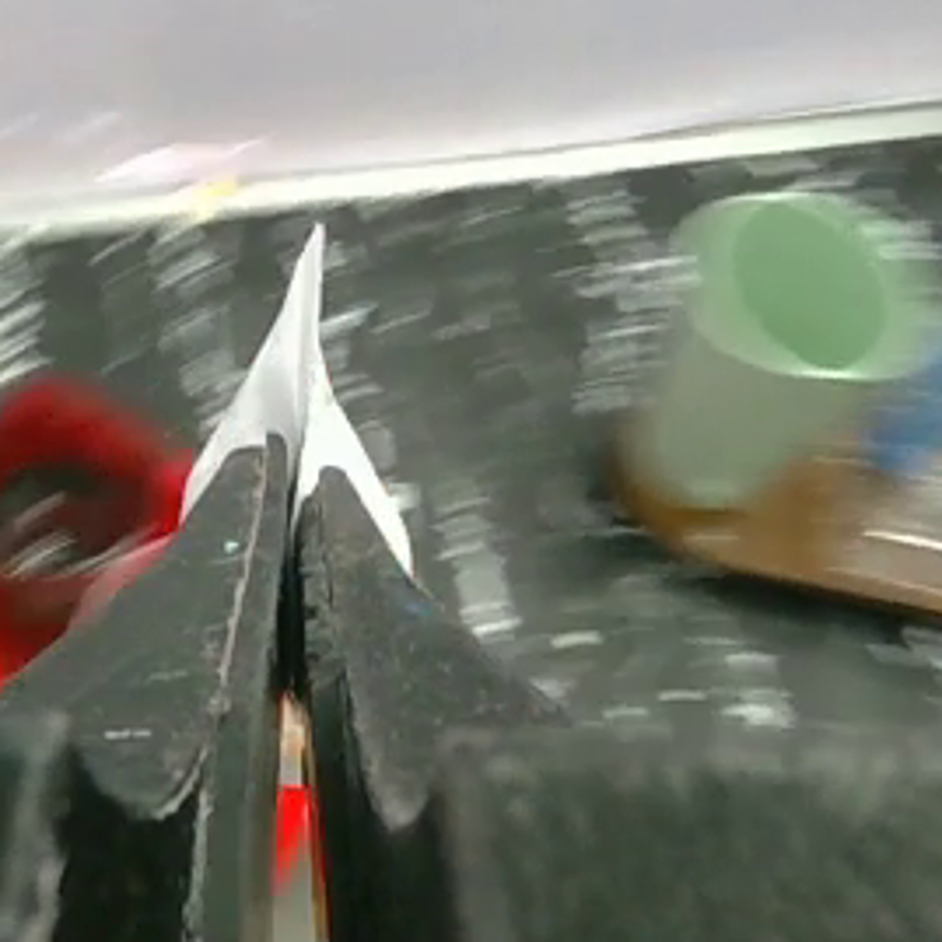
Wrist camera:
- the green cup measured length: 0.122 m
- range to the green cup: 0.540 m
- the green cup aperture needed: 0.083 m
